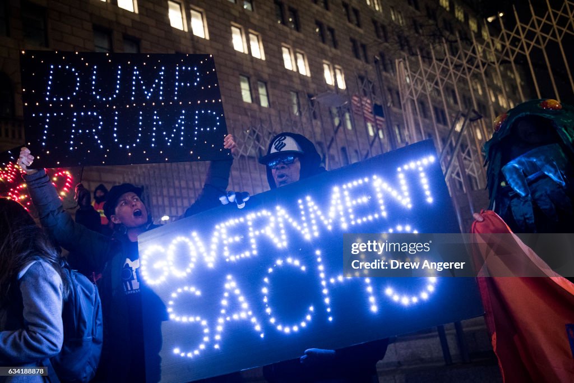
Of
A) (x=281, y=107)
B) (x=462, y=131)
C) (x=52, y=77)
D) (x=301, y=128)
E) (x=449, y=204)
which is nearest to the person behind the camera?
(x=449, y=204)

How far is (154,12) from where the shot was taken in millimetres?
18188

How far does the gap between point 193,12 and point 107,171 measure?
932cm

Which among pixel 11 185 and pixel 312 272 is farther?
pixel 11 185

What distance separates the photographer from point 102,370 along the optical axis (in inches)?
113

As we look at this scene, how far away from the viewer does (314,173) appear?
11.4ft

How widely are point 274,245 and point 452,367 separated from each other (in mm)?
2035

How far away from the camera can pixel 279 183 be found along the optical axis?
3.47 meters

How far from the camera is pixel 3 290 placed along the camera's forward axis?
8.40ft

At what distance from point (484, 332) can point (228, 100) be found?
1719 cm

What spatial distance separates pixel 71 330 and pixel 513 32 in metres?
5.84

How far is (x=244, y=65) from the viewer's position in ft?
69.1

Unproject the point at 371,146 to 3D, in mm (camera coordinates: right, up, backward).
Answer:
(1313, 698, -6949)

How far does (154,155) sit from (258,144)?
525 centimetres

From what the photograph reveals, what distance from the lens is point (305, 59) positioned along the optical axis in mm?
24891

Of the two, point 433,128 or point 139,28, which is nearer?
point 433,128

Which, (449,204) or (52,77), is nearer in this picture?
(449,204)

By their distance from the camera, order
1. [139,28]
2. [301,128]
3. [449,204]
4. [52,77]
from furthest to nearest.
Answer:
[139,28] > [301,128] > [52,77] > [449,204]

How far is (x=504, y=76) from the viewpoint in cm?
4272

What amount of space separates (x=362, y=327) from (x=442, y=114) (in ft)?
104

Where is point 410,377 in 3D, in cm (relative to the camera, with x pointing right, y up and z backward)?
(101, -153, -366)

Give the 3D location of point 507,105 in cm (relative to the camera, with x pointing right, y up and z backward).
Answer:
(288, 113, -584)

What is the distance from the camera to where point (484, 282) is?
267cm
